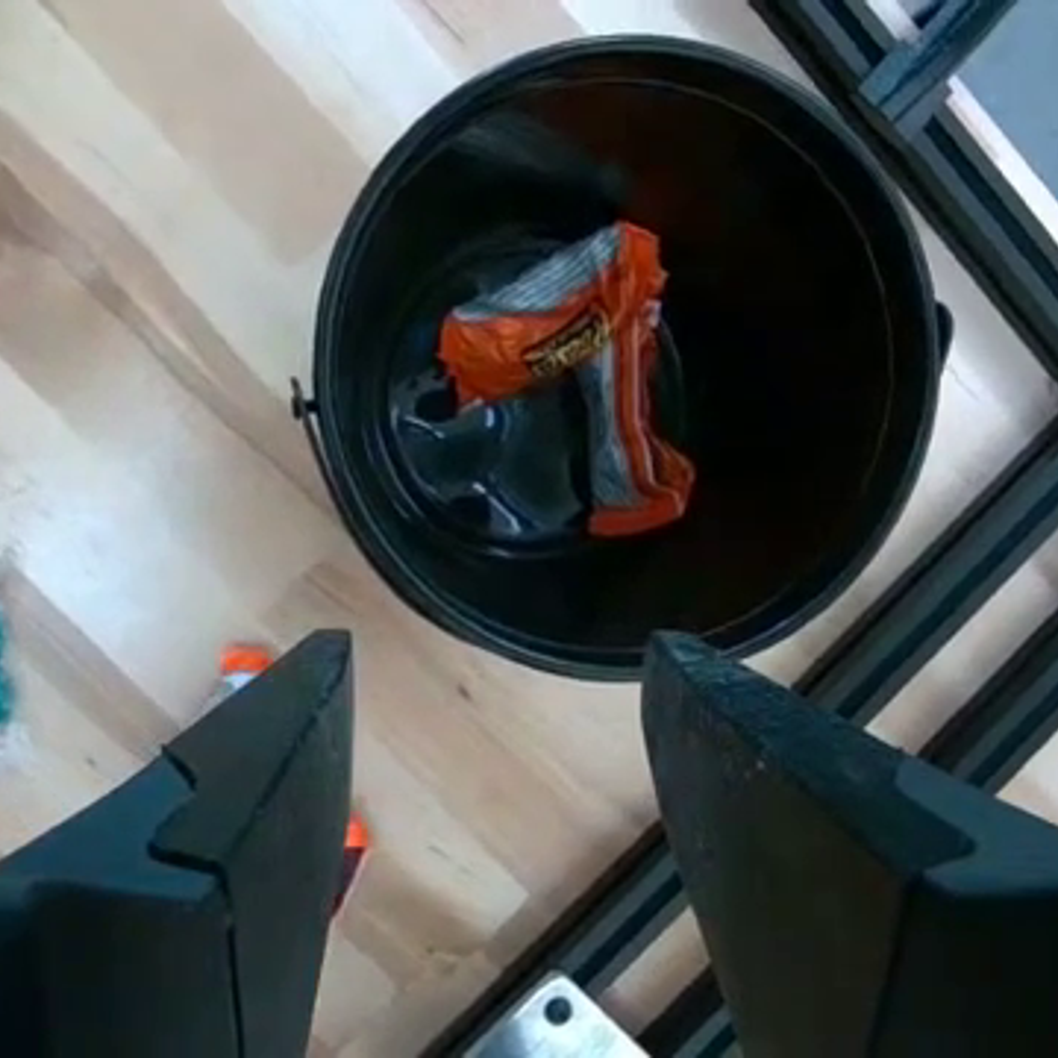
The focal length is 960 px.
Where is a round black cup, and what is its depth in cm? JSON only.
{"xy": [792, 354], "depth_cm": 27.7}
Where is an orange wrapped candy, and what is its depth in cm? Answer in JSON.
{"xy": [627, 324], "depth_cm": 30.2}
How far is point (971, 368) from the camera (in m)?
0.349
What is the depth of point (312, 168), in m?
0.317
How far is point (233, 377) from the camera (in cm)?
31.7
